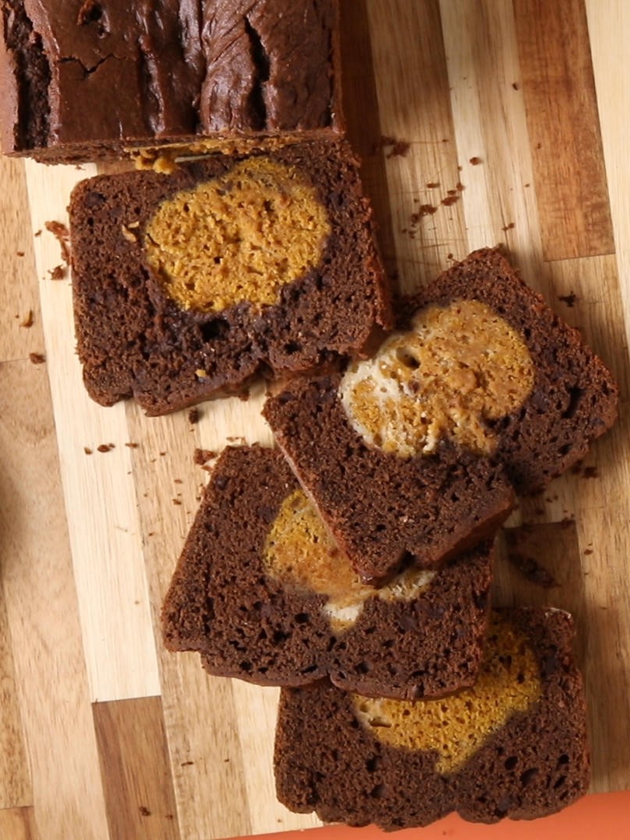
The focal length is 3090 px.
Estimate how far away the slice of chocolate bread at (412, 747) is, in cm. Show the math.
Edges: (276, 721), (587, 721)
Actual size ~ 11.1 cm
Apparent size = 587 - 276 = 311 px
Distance from the camera = focal length * actual size / apparent size = 3090 * 11.1 / 311 = 110.3 cm
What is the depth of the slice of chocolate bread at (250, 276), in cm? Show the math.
Edges: (73, 309), (380, 252)
Actual size ~ 11.0 cm
Apparent size = sqrt((380 - 73)**2 + (309 - 252)**2) = 312 px
Distance from the camera = focal length * actual size / apparent size = 3090 * 11.0 / 312 = 108.9 cm
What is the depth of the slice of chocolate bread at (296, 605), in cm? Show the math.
Edges: (184, 539), (484, 640)
Actual size ~ 11.2 cm
Apparent size = sqrt((484 - 184)**2 + (640 - 539)**2) = 317 px
Distance from the camera = focal length * actual size / apparent size = 3090 * 11.2 / 317 = 109.2 cm
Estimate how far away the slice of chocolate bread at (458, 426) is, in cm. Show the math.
Edges: (319, 513), (576, 328)
Actual size ~ 11.2 cm
Apparent size = sqrt((576 - 319)**2 + (513 - 328)**2) = 317 px
Distance from the camera = focal length * actual size / apparent size = 3090 * 11.2 / 317 = 109.2 cm
